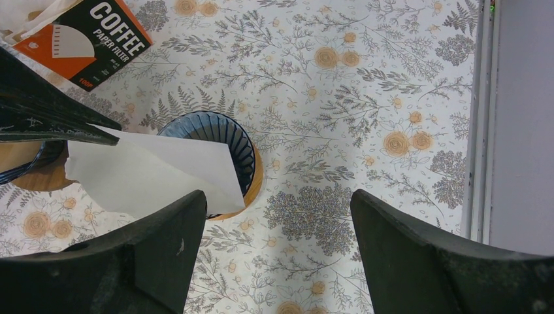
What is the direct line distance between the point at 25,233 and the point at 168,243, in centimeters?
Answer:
48.8 cm
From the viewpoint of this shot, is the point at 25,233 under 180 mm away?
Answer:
Nope
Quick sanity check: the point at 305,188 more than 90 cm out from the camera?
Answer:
Nope
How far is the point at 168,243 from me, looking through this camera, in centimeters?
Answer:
9.9 cm
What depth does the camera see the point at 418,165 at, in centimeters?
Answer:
44.0 cm
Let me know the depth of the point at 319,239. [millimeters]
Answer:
423 mm
